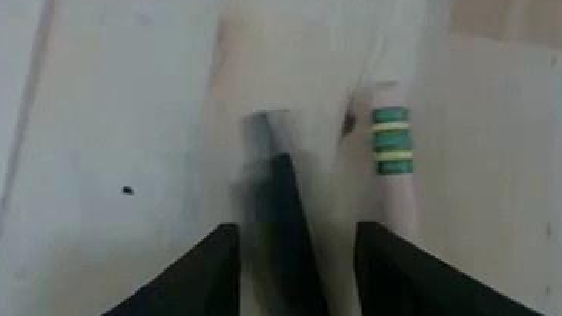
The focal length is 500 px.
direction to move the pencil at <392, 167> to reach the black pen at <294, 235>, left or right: left
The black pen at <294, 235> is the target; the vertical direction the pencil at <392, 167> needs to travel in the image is down.
